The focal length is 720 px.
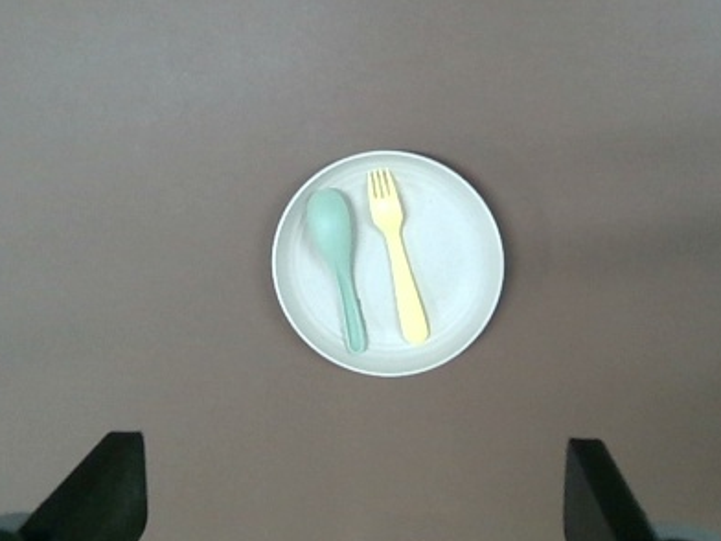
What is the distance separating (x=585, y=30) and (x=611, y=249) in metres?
0.189

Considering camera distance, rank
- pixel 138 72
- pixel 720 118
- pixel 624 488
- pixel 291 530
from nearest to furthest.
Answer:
pixel 624 488 → pixel 720 118 → pixel 138 72 → pixel 291 530

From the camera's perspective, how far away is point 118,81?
619 mm

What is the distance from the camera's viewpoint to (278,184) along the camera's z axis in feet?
2.067

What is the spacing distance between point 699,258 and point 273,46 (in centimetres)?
41.3

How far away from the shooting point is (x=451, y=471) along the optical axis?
68.3 centimetres

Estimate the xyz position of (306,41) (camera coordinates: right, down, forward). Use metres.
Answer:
(-0.046, -0.195, 0.595)

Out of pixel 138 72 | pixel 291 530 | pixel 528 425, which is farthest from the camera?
pixel 291 530

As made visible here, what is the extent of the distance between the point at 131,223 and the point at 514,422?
393mm

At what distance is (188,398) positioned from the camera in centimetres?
69.0

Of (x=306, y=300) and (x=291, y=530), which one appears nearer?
(x=306, y=300)

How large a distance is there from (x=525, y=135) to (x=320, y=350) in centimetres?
26.1

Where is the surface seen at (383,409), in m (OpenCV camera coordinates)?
(0.022, 0.127, 0.674)

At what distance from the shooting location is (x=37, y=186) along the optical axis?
2.135 feet

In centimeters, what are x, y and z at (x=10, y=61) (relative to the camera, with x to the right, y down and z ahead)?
(-30.5, -18.3, 62.4)

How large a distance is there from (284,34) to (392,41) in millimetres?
92

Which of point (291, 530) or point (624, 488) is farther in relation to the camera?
point (291, 530)

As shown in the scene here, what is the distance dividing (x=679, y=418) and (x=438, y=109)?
357 mm

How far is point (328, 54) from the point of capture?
59.6 centimetres

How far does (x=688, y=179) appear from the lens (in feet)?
1.941

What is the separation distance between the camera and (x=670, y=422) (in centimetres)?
64.8

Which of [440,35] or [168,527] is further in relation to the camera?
[168,527]

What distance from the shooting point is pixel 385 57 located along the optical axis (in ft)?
1.941
